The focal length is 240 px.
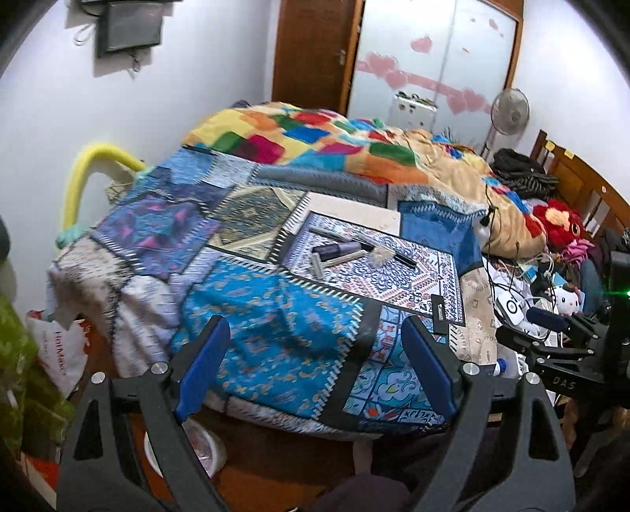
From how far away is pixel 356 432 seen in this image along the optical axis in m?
0.310

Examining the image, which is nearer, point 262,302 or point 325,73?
point 262,302

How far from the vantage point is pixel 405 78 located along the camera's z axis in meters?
1.619

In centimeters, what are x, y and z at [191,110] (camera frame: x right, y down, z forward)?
(-89.9, -104.2, 136.7)

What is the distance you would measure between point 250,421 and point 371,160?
669 mm

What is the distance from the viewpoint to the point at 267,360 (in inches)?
12.80

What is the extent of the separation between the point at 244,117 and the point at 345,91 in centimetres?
152.8

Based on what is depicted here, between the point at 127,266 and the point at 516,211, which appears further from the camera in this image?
the point at 516,211

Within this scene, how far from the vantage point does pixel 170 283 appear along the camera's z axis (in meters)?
0.328

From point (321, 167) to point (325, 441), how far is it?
0.791 metres

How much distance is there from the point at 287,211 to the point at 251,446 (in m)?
0.656

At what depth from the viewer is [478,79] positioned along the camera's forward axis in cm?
141.1

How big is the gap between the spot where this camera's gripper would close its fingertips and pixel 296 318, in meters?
0.209

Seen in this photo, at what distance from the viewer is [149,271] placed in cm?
33.0

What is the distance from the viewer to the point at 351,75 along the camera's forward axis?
1.706 metres

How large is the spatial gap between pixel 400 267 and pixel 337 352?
7.57 inches

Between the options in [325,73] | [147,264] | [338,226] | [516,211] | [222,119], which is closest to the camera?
[147,264]

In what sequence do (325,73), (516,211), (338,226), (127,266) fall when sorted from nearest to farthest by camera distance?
(127,266) → (338,226) → (516,211) → (325,73)

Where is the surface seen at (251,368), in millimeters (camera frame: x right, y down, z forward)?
(-94, 167, 318)

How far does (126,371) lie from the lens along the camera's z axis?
0.293 meters

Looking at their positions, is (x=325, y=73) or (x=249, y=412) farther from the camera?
(x=325, y=73)

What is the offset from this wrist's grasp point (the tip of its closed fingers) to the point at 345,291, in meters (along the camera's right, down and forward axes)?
(0.046, 0.024, 0.242)

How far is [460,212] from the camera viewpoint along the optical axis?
57.8cm

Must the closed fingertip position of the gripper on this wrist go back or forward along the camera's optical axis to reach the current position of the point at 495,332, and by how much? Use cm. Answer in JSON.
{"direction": "forward", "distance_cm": 3.7}

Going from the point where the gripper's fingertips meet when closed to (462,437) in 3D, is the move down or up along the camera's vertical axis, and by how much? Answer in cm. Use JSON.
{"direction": "down", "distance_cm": 1.9}

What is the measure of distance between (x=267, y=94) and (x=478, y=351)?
3146 millimetres

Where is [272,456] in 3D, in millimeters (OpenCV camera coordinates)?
(-122, 577, 503)
